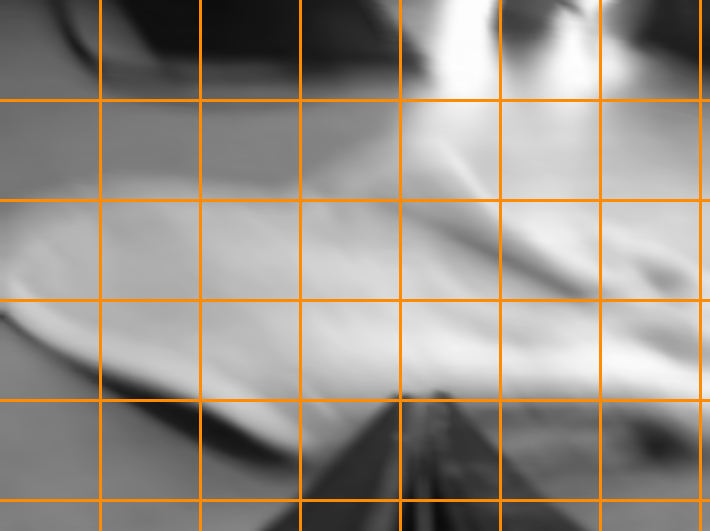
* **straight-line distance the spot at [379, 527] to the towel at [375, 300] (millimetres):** 240
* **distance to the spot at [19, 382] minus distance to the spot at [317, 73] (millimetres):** -239
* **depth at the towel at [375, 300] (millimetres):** 334
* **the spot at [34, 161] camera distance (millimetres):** 384
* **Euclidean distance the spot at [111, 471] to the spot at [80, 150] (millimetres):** 171
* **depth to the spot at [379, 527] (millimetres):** 95
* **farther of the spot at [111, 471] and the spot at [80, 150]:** spot at [80, 150]
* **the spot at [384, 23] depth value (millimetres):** 603
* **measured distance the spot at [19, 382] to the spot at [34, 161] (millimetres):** 125
